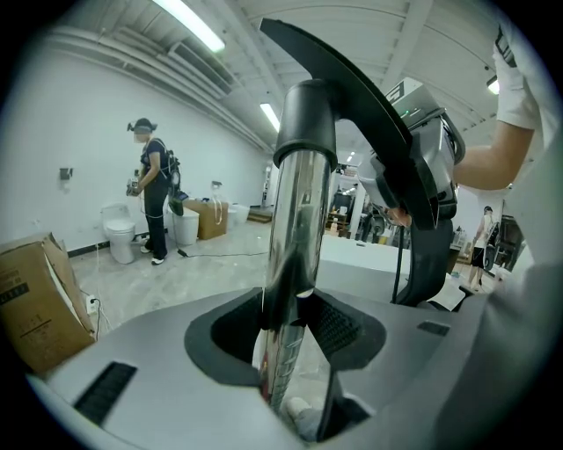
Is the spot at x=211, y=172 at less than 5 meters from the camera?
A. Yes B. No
A
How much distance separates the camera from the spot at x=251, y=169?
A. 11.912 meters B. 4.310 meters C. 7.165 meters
B
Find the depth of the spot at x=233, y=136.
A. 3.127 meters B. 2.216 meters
A
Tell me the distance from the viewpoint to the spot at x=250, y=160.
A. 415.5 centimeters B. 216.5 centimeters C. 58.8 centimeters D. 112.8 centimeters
A
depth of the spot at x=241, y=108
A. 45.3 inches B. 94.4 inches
B
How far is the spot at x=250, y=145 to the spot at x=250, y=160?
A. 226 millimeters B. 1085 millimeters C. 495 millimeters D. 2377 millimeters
C
